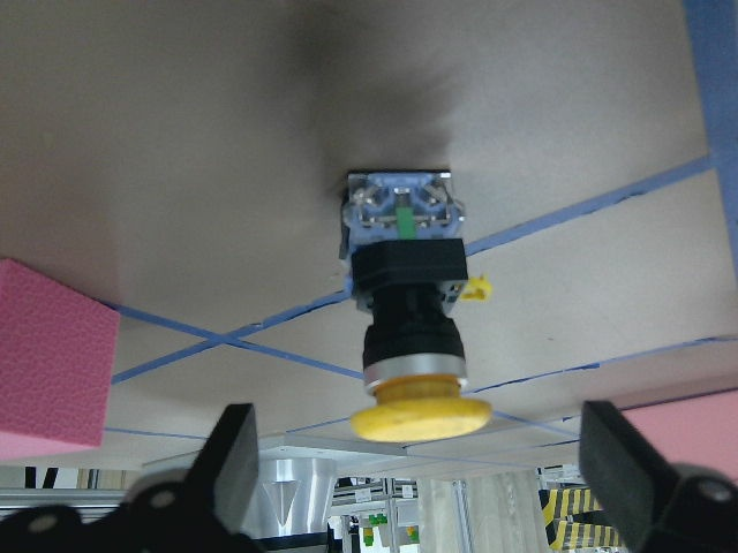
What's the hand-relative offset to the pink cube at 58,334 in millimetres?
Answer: left: 135, then up: 6, then forward: 45
